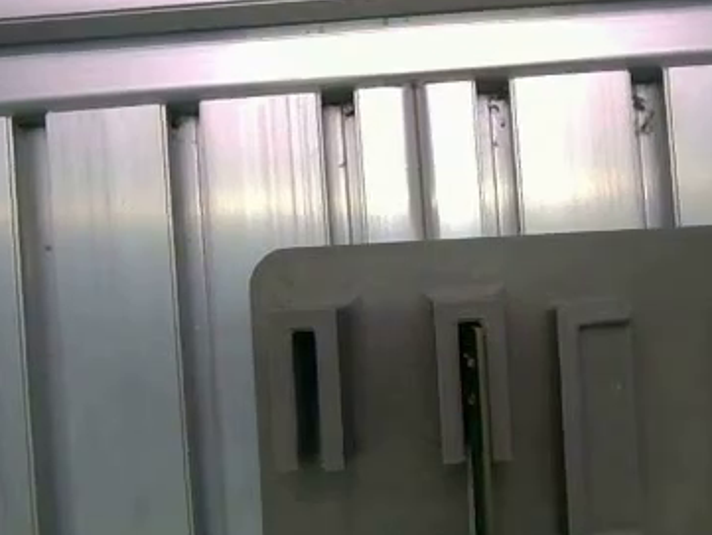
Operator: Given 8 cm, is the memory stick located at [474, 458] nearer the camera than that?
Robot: No.
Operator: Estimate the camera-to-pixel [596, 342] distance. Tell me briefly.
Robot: Looks like 17.7 cm.
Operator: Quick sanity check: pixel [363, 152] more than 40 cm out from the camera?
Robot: No.
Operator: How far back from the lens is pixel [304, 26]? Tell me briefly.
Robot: 20.4 cm from the camera.
